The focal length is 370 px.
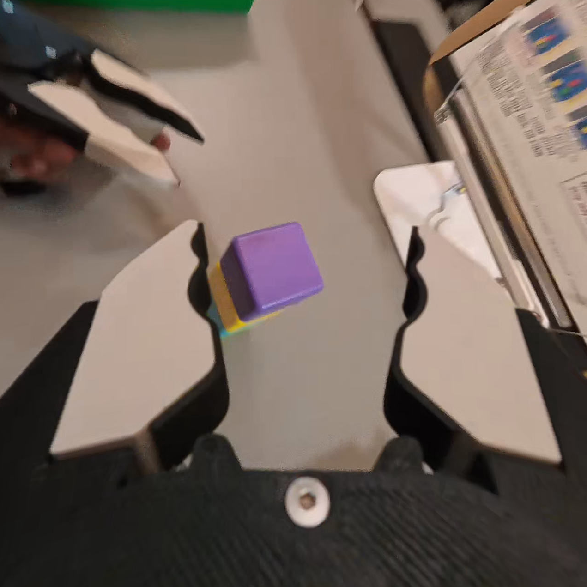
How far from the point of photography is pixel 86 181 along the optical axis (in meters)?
0.331

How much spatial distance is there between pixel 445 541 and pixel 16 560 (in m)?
0.055

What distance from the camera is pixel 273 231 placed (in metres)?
0.199

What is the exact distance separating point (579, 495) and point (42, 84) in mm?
286

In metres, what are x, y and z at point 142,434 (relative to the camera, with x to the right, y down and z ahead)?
(-0.025, 0.022, 0.067)

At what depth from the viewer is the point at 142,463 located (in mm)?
68

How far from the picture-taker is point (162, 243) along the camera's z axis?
0.367ft

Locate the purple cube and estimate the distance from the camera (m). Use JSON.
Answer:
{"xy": [274, 269], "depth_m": 0.194}

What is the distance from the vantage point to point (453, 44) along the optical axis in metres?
0.306

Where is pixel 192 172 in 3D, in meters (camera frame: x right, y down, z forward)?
(-0.102, -0.126, 0.368)

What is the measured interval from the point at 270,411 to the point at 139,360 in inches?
11.17

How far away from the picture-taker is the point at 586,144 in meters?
0.254

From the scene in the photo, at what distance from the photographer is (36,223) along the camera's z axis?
0.312 metres

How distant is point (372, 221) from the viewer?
43.4cm

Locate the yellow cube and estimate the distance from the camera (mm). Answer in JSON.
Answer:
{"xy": [223, 303], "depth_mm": 238}

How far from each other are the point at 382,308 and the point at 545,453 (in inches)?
13.97
